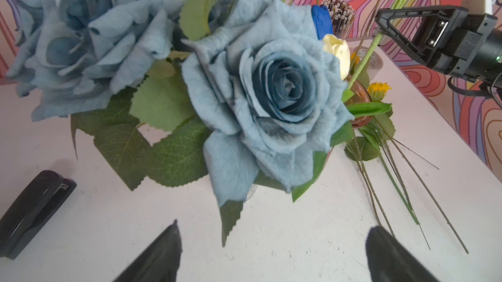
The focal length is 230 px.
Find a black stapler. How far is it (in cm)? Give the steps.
Location: (27, 215)
Opposite edges: (12, 203), (41, 227)
Span in pixels = √((41 − 12)² + (227 − 203)²) = 38 px
Actual span ≈ 4.8 cm
Distance from the camera = focal length × actual span / span in pixels = 230 × 4.8 / 38 = 29.1 cm
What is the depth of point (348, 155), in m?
0.52
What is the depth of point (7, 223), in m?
0.29
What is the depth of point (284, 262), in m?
0.37
